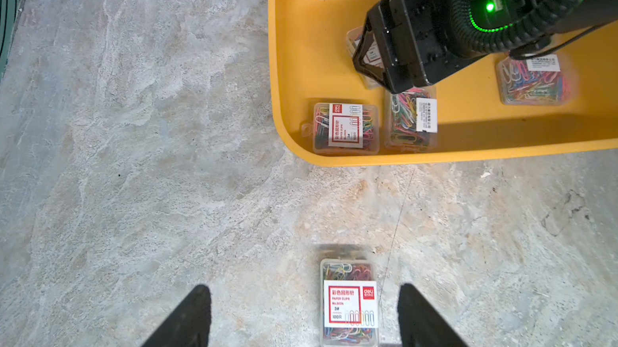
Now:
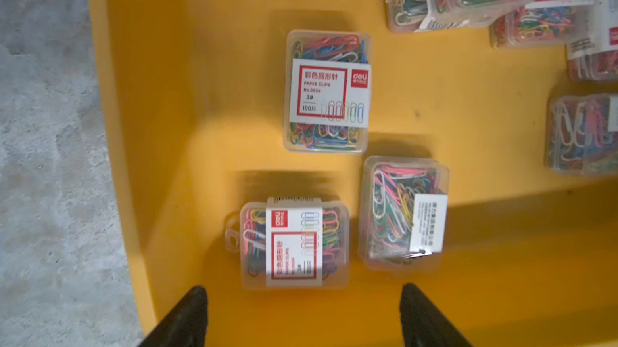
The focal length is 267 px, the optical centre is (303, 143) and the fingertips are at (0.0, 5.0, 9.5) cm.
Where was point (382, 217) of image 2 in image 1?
[398, 113]
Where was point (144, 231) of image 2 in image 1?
[281, 84]
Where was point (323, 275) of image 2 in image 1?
[363, 142]
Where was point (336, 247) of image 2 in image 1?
[371, 132]
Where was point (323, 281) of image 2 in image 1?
[363, 146]
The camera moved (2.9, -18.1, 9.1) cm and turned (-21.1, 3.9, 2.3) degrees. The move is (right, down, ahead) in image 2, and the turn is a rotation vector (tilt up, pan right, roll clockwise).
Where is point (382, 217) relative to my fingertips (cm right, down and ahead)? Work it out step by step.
In image 1: (398, 113)
Lens distortion: small
Corrected for the turn = (398, 113) rotated by (21.1, -3.9, -2.3) degrees = (384, 2)
Parallax in y = 2 − 217 = -215 px
Pixels from centre = 2 − 143 = -141 px
Depth = (focal length × move down − pixels from centre × move ahead) / parallax = (267 × (-18.1) − (-141) × 9.1) / (-215) = (-4832.7 − (-1283.1)) / (-215) = -3549.6 / (-215) = 16.5 cm
Right of the camera ≈ 4.9 cm
Down from the camera ≈ 4.3 cm
From the fingertips = (right, down, depth) − fingertips = (4.9, 4.3, 16.5) − (0.0, 5.0, 9.5) = (4.9, -0.7, 7.0) cm
If I closed now, would that point be between the fingertips? no
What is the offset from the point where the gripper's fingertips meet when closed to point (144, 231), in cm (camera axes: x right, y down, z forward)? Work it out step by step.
In image 1: (281, 84)
Lens distortion: small
Corrected for the turn = (281, 84) rotated by (21.1, -3.9, -2.3) degrees = (252, -34)
Parallax in y = -34 − 231 = -265 px
Pixels from centre = -34 − 143 = -177 px
Depth = (focal length × move down − pixels from centre × move ahead) / parallax = (267 × (-18.1) − (-177) × 9.1) / (-265) = (-4832.7 − (-1610.7)) / (-265) = -3222 / (-265) = 12.2 cm
Right of the camera ≈ -7.2 cm
Down from the camera ≈ 3.8 cm
From the fingertips = (right, down, depth) − fingertips = (-7.2, 3.8, 12.2) − (0.0, 5.0, 9.5) = (-7.2, -1.2, 2.7) cm
If I closed now, would that point be between the fingertips? no
